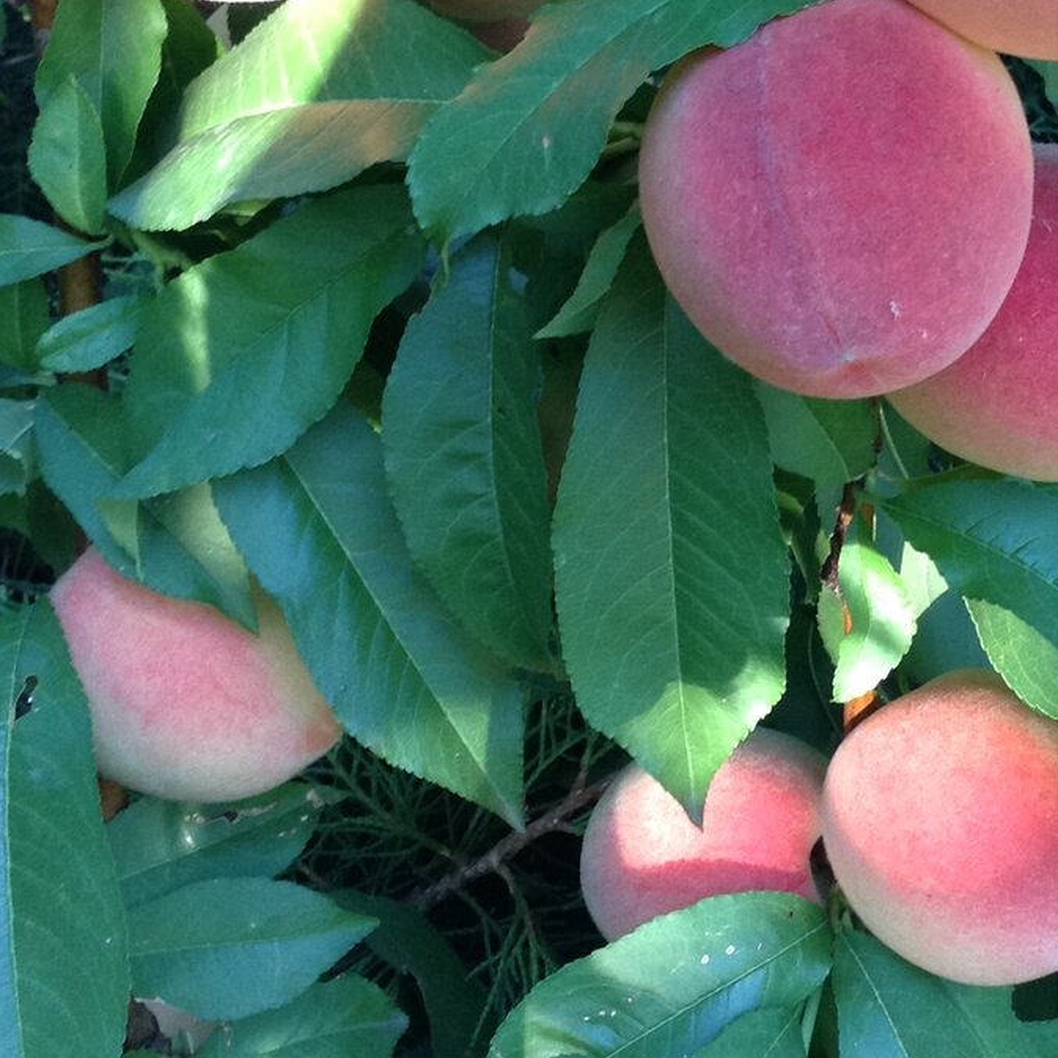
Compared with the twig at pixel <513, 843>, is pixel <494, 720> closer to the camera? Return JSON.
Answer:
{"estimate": true}
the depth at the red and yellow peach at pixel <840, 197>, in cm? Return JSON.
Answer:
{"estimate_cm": 41.1}
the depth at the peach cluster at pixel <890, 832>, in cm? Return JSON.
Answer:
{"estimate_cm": 50.8}
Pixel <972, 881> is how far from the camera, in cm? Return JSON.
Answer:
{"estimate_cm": 50.2}
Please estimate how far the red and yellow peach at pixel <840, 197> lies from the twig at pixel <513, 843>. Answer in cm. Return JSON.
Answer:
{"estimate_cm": 26.6}
